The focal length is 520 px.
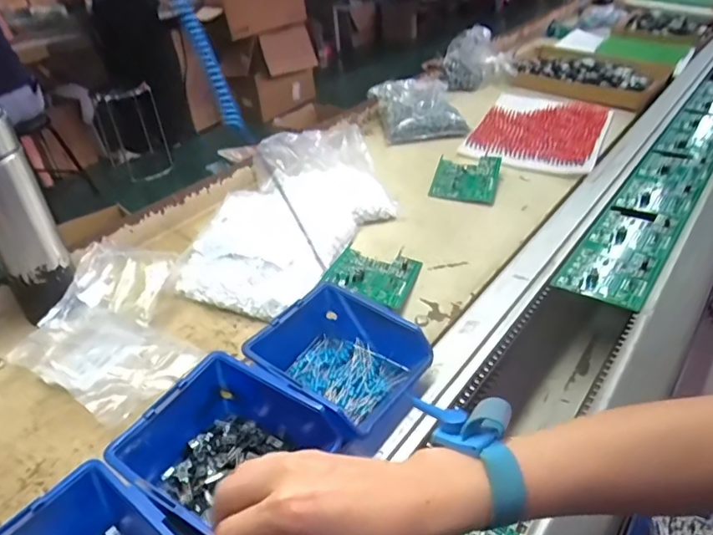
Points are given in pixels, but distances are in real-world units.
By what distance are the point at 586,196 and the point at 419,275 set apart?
0.928 feet

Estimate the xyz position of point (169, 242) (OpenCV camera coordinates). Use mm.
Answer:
(-243, -33, 675)

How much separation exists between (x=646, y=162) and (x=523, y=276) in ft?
1.19

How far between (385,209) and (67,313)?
16.02 inches

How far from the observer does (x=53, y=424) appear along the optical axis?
0.46 metres

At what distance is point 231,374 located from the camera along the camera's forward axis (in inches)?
17.23

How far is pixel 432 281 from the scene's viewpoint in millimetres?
621

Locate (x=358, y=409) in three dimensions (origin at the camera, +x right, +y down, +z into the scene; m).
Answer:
(0.001, 0.124, 0.456)

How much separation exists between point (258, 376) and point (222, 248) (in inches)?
9.72

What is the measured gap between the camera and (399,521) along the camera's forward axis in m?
0.27

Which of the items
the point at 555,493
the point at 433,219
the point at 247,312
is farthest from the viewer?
the point at 433,219

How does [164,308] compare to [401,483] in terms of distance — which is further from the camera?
[164,308]

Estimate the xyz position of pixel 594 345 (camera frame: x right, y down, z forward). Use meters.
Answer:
(0.289, 0.095, 0.631)

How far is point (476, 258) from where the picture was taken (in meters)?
0.66

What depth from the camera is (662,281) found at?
56.7 cm

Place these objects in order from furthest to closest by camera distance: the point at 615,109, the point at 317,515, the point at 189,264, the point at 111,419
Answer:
the point at 615,109 > the point at 189,264 > the point at 111,419 > the point at 317,515

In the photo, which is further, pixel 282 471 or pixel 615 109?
pixel 615 109

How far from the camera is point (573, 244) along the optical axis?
0.64 metres

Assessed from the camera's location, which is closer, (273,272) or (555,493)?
(555,493)

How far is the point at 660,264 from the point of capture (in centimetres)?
59.5

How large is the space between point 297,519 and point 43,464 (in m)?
0.29

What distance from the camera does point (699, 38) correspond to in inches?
46.41

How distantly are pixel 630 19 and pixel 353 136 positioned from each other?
0.81 m
